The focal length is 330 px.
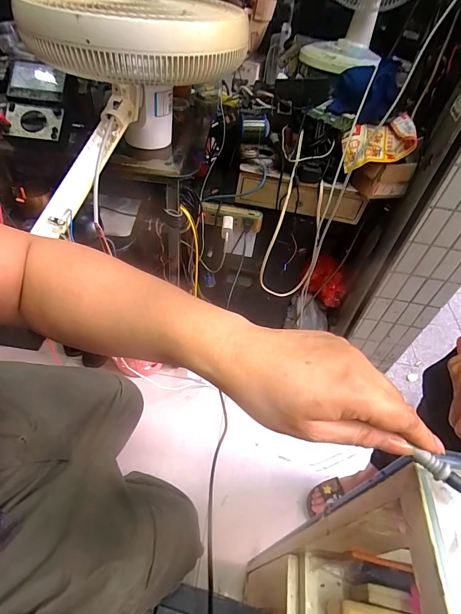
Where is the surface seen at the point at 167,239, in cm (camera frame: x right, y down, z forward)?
(-16.2, -17.5, 85.5)

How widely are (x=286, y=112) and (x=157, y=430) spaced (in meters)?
1.07

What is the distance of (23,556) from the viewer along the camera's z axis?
38.2 centimetres

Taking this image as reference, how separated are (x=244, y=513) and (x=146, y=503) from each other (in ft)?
2.08

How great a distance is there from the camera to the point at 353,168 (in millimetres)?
799

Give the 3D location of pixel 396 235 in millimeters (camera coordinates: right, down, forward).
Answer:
(452, -195, 903)

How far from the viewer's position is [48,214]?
57.3 centimetres

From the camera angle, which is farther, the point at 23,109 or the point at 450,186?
the point at 450,186

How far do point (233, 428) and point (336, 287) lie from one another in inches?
23.94

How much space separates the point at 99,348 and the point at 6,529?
0.923 feet

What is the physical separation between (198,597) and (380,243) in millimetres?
950

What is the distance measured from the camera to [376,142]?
784 mm

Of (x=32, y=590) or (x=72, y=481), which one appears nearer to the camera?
(x=32, y=590)

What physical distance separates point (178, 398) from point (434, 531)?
1.07 m

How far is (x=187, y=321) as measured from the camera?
0.26m

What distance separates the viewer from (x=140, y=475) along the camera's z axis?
1.891 feet

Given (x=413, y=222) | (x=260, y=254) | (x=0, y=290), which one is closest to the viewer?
(x=0, y=290)

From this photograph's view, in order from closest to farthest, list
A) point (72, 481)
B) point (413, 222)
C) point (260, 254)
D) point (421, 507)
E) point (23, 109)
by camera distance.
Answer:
1. point (421, 507)
2. point (72, 481)
3. point (23, 109)
4. point (413, 222)
5. point (260, 254)

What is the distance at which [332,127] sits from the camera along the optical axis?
2.705 feet

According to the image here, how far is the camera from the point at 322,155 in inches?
33.18

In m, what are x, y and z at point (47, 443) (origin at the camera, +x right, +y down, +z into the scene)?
(-0.282, 0.210, 0.510)

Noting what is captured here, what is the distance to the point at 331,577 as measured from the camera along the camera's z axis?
476mm

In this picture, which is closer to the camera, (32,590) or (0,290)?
(0,290)
